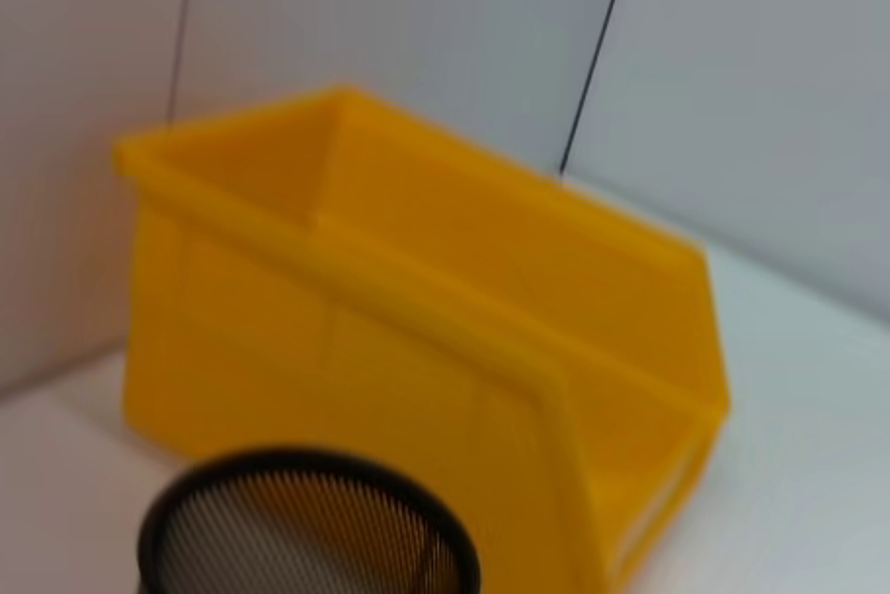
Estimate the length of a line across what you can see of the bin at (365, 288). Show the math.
Physical span ≈ 24.9 cm
Edge pixels: (138, 223), (693, 484)
Span in the image = √((693 - 138)² + (484 - 223)²) = 613 px
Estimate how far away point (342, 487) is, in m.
0.338
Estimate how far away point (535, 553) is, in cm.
40.6
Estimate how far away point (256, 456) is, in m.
0.331
